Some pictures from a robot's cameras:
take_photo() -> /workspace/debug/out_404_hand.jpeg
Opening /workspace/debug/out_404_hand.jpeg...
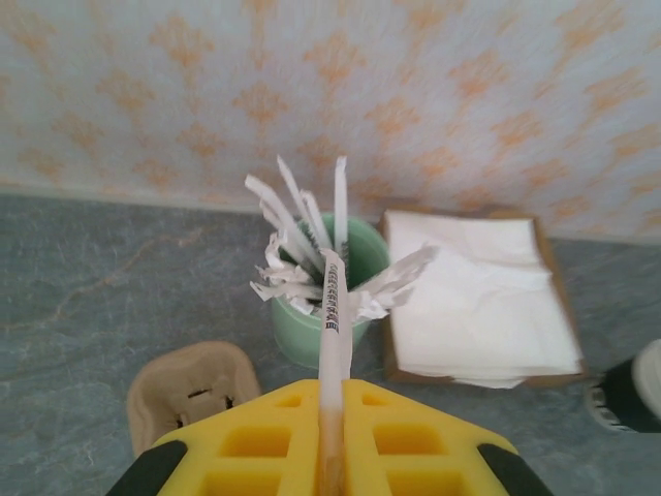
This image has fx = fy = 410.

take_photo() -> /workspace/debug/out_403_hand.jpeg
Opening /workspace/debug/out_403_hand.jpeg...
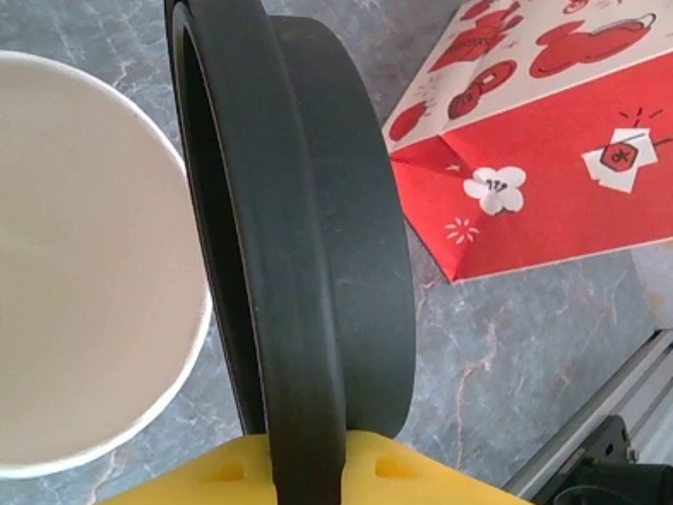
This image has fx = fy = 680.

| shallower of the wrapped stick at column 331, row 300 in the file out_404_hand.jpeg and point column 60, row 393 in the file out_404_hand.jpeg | The wrapped stick at column 331, row 300 in the file out_404_hand.jpeg. |
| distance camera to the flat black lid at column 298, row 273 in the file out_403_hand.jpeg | 2.7 inches. |
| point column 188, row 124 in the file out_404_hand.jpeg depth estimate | 18.0 inches. |
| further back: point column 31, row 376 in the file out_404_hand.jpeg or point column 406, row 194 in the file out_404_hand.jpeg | Point column 406, row 194 in the file out_404_hand.jpeg. |
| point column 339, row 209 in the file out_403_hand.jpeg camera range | 3.3 inches. |
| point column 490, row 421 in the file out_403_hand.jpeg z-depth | 18.0 inches. |
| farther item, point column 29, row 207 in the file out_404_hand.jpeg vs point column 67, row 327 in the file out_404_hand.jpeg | Point column 29, row 207 in the file out_404_hand.jpeg. |
